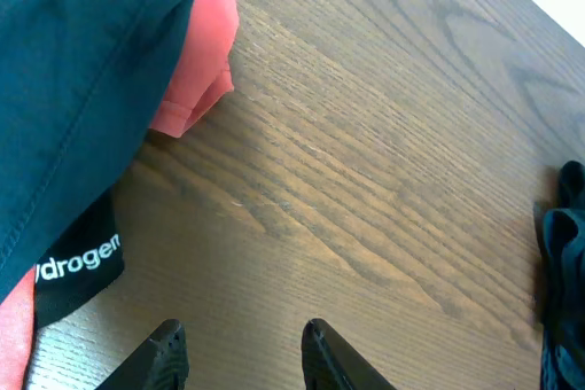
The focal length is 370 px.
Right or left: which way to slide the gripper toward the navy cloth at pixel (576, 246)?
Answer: Right
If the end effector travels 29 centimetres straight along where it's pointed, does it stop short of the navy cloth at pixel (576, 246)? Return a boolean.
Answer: False
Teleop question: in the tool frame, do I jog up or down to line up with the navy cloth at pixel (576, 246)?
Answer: Down
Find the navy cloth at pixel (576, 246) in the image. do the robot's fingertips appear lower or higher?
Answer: Lower
